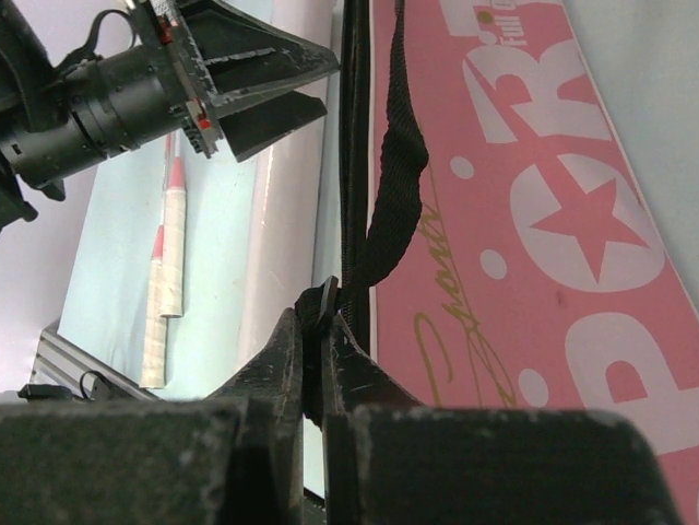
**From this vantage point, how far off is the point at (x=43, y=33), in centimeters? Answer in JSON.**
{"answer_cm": 68.5}

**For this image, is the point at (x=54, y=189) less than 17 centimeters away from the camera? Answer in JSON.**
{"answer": false}

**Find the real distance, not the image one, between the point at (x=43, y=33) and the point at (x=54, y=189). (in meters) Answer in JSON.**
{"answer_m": 0.563}

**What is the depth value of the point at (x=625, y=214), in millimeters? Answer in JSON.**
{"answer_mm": 309}

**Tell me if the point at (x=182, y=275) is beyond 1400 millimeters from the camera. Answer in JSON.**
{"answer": false}

